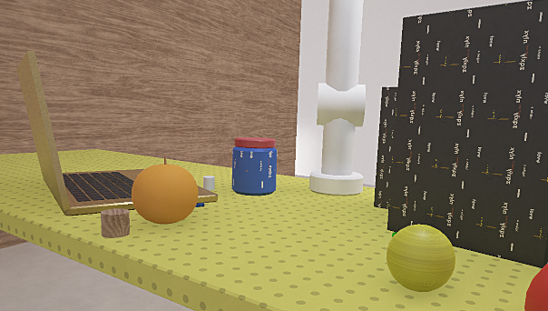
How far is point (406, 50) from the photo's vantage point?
509 mm

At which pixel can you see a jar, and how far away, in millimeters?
(254,165), 725 millimeters

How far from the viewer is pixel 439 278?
1.064ft

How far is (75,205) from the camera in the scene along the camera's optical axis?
0.58 metres

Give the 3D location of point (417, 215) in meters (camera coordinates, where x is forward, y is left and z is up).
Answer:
(0.505, -0.178, -0.073)

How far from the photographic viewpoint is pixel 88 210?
22.71 inches

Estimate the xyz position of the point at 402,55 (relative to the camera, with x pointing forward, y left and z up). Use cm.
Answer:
(51.3, -15.7, 12.1)

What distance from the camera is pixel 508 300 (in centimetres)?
33.3

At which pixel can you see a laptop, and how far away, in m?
(78,185), 0.721 m

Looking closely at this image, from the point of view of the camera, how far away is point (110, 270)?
17.35 inches

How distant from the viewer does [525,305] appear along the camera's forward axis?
24.5 centimetres

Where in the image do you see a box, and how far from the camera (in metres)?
(489, 124), 0.442 metres

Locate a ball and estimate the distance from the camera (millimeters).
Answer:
(420, 257), 324 millimeters

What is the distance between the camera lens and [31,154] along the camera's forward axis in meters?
1.25
